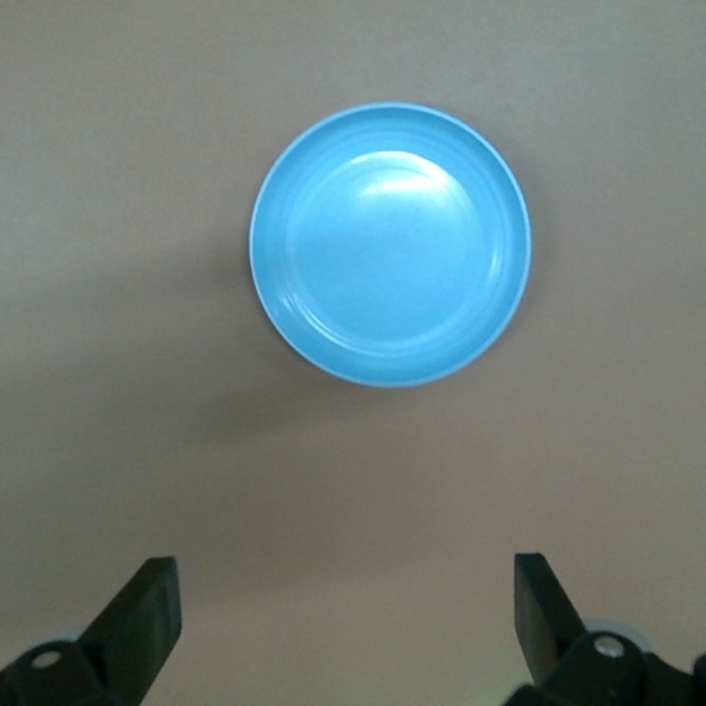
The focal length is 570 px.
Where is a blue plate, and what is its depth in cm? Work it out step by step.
Location: (390, 243)
Endpoints: (390, 103), (390, 387)
Apparent span = 387 - 103 = 284 px
Actual span ~ 19.7 cm
Distance from the camera = focal length * actual span / apparent span = 570 * 19.7 / 284 = 39.5 cm
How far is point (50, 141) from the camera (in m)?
0.40
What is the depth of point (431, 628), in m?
0.53
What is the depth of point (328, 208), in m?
0.41
